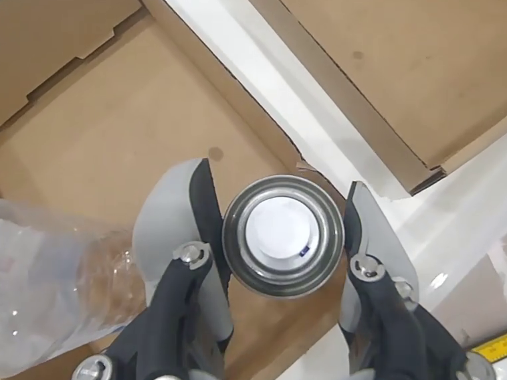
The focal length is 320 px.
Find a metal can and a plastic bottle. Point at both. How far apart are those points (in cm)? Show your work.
Metal can: at (283, 228), depth ≈ 11.5 cm
Plastic bottle: at (7, 287), depth ≈ 10.2 cm
Offset in the image plane ≈ 9.4 cm
Depth offset = 11.5 - 10.2 = 1.3 cm
Straight-line distance = sqrt(offset in the image plane^2 + depth offset^2) = sqrt(9.4^2 + 1.3^2) = 9.5 cm
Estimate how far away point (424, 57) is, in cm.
25.8
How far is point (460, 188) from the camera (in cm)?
23.4
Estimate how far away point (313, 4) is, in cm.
27.6
